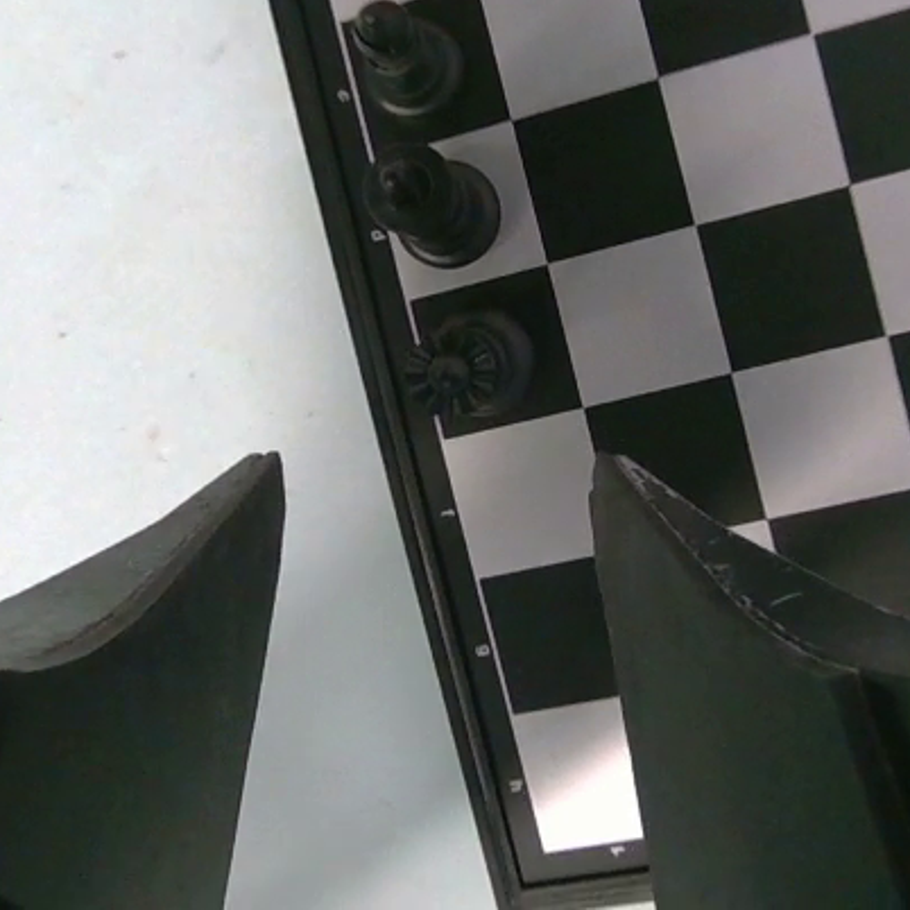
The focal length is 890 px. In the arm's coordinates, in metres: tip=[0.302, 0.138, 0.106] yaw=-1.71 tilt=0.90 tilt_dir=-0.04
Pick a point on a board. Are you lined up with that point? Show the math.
Board: at (807, 105)
Going straight down, the gripper lands at: (476, 441)
Error right in the picture ≈ 0.078 m
Error up in the picture ≈ 0.078 m
Picture right, in the arm's axes = (cos(yaw), sin(yaw)) = (cos(-1.71), sin(-1.71)) = (-0.139, -0.990)
Picture up, in the arm's axes = (-sin(yaw), cos(yaw)) = (0.990, -0.139)
Move = error right × picture right + error up × picture up = 0.078 × (-0.139, -0.990) + 0.078 × (0.990, -0.139) = (0.066, -0.088) m
Target = tip + move = (0.302, 0.138) + (0.066, -0.088) = (0.368, 0.050) m
Length of the move = √(0.066² + (-0.088)²) = 0.110 m
Lined up (within 0.02 m)? 0.110 ≥ 0.02, so no
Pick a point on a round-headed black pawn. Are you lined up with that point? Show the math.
Round-headed black pawn: at (415, 59)
Going straight down, the gripper lands at: (476, 441)
Error right in the picture ≈ -0.009 m
Error up in the picture ≈ 0.085 m
Picture right, in the arm's axes = (cos(yaw), sin(yaw)) = (cos(-1.71), sin(-1.71)) = (-0.139, -0.990)
Picture up, in the arm's axes = (-sin(yaw), cos(yaw)) = (0.990, -0.139)
Move = error right × picture right + error up × picture up = -0.009 × (-0.139, -0.990) + 0.085 × (0.990, -0.139) = (0.085, -0.003) m
Target = tip + move = (0.302, 0.138) + (0.085, -0.003) = (0.387, 0.135) m
Length of the move = √(0.085² + (-0.003)²) = 0.085 m
Lined up (within 0.02 m)? 0.085 ≥ 0.02, so no
